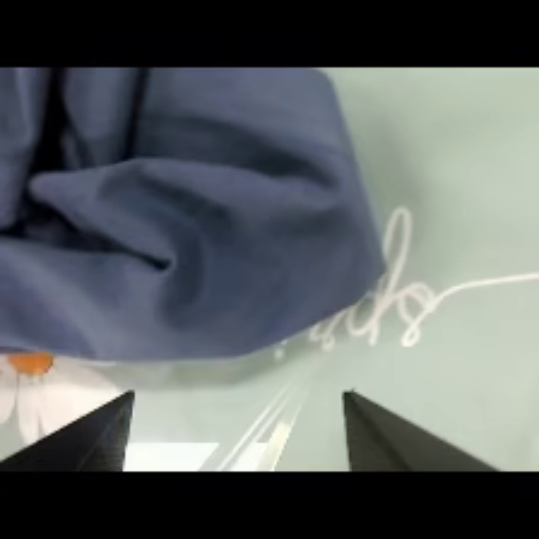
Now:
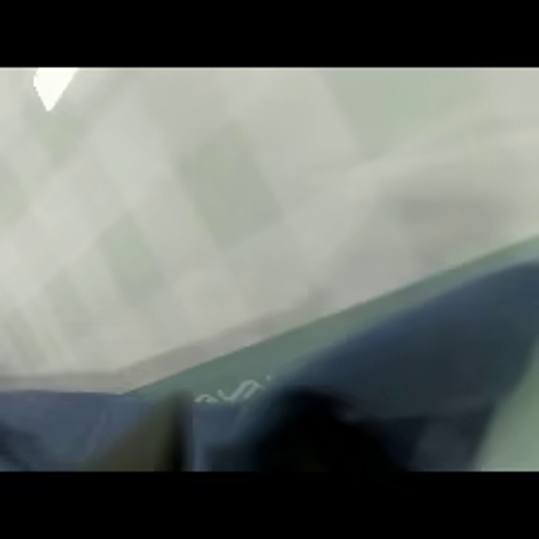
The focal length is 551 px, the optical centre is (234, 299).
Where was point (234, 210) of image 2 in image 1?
out of view
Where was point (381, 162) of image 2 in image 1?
out of view
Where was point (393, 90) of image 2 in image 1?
out of view
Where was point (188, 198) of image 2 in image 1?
out of view
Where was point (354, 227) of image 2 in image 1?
out of view
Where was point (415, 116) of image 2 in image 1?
out of view
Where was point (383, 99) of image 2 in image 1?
out of view
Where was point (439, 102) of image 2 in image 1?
out of view
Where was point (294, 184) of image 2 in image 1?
out of view
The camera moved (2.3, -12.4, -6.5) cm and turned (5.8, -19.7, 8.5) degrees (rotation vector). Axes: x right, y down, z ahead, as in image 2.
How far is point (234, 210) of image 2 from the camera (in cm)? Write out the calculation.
Same point in image 1: out of view, so can't triangulate
Estimated depth ≈ 22.1 cm
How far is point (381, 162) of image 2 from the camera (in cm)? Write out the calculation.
Same point in image 1: out of view, so can't triangulate
Estimated depth ≈ 17.6 cm
